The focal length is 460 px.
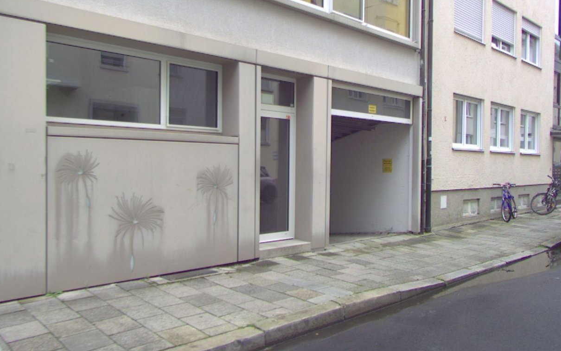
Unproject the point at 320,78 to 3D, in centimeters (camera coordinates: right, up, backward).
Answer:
(65, 158, -785)

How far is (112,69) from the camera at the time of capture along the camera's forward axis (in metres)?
9.73

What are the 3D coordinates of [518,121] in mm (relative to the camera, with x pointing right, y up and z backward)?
(7056, 1566, -14537)

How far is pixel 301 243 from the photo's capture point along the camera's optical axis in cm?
760

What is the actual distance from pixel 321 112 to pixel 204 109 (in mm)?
2159

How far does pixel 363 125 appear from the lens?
10.5 metres

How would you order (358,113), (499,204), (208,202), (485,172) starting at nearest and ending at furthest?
(208,202) < (358,113) < (485,172) < (499,204)

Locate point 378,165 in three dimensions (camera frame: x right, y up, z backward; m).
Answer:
(2.26, 0.24, -11.08)

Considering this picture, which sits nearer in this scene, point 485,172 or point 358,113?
point 358,113

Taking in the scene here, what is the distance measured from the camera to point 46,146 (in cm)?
470

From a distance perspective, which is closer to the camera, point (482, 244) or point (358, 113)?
point (358, 113)

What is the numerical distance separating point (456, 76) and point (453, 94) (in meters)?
0.46

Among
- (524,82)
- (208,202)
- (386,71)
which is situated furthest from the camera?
(524,82)

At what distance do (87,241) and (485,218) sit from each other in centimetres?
1103

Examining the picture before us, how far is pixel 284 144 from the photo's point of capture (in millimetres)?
8346

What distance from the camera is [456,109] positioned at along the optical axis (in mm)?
12873

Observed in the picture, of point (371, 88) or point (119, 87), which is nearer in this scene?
point (119, 87)

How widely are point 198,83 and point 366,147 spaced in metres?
5.21

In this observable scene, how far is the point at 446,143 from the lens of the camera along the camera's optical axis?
11334mm

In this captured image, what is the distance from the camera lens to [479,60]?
40.9 feet

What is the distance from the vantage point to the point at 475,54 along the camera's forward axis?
40.6 ft

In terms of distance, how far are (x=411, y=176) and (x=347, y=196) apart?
1.81m

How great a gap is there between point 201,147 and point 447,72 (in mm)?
7451
